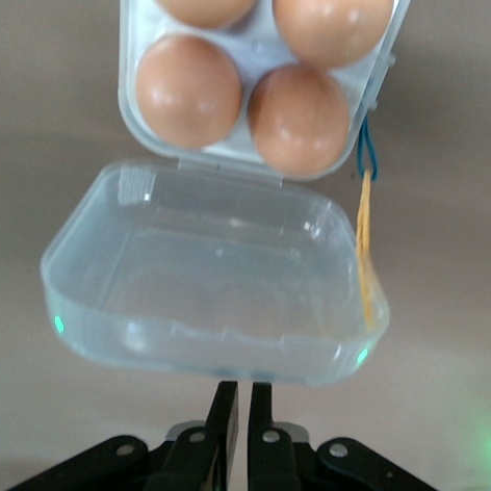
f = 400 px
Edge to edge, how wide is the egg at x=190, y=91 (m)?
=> 0.041 m
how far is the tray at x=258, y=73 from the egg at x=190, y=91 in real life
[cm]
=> 3.0 cm
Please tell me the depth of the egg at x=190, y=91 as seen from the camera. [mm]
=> 149 mm
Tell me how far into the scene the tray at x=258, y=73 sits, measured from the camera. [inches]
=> 6.3 in
